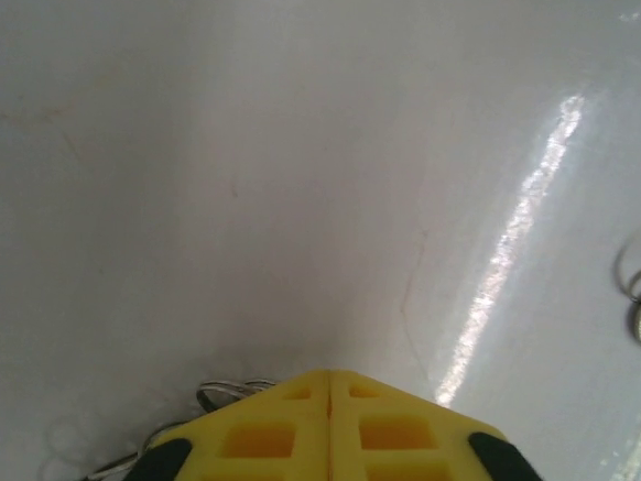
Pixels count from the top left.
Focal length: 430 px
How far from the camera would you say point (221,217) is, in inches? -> 3.8 in
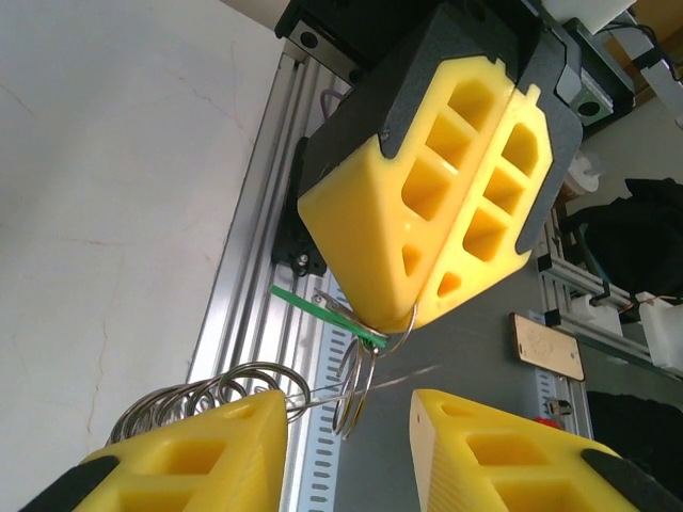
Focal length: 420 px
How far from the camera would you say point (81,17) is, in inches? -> 19.4 in
